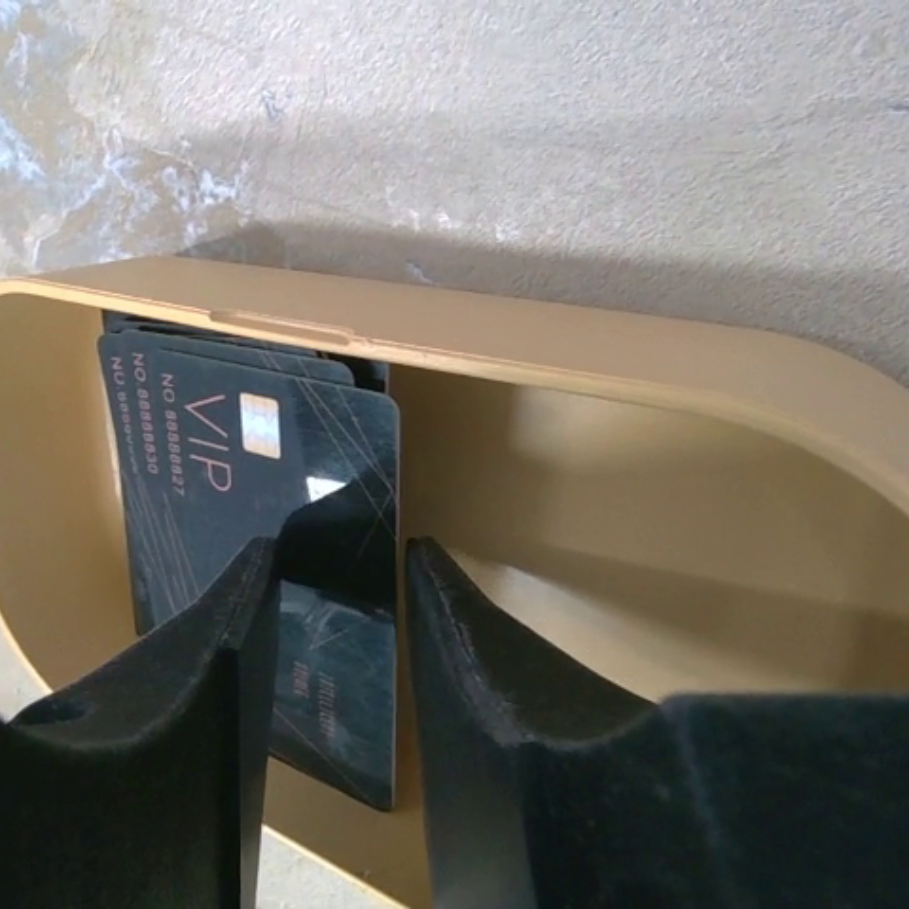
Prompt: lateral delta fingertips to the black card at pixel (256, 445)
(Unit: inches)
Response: Best guess: 0.6in to the left.

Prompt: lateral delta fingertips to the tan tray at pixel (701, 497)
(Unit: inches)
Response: Best guess: 2.2in to the right.

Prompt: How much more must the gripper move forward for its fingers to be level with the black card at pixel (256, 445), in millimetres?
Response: That'd be 10mm.

